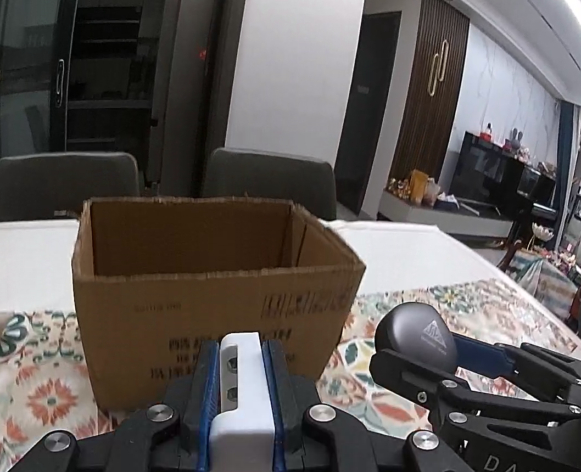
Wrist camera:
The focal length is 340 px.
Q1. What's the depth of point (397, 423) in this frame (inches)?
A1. 12.0 in

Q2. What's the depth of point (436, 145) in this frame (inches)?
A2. 114.7 in

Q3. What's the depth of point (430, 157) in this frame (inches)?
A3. 116.1 in

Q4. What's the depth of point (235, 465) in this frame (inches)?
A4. 2.7 in

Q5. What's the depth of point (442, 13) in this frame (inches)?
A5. 91.9 in

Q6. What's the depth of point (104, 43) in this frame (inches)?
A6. 98.9 in

